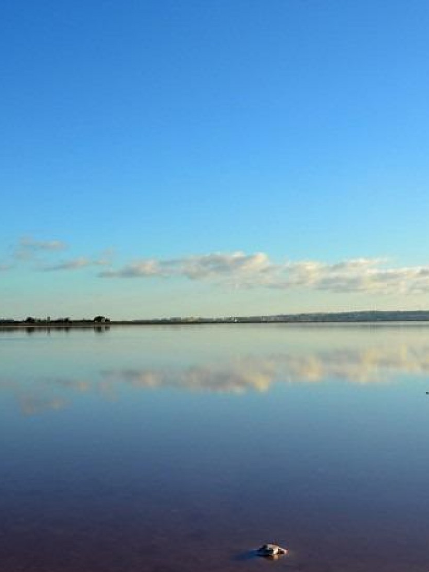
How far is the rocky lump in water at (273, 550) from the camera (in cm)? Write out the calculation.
Endpoints: (256, 550), (288, 553)
Real span ≈ 31.2 cm
Span in pixels = √((288 - 256)² + (553 - 550)²) = 32 px
Focal length ≈ 730 px
Distance from the camera = focal length × real span / span in pixels = 730 × 31.2 / 32 = 711.8 cm
